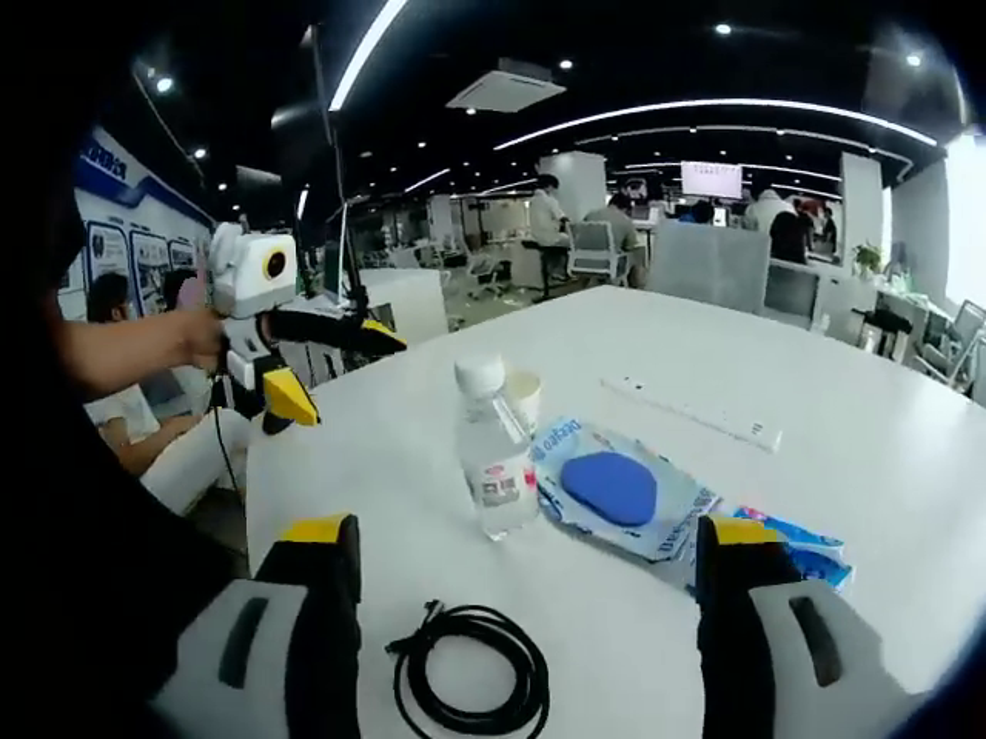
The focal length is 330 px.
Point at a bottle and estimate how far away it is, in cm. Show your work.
Position in the image: (490, 438)
Edges: (460, 455), (528, 435)
Size in the image = √((528 − 460)² + (455 − 435)²) = 71 px
Real size ≈ 5.1 cm
Distance from the camera = focal length × real size ÷ size in the image = 330 × 5.1 ÷ 71 = 23.7 cm
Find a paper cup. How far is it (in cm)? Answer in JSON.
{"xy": [521, 384], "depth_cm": 39.3}
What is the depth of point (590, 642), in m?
0.183
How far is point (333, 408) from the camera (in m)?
0.547
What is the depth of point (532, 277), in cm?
373.1
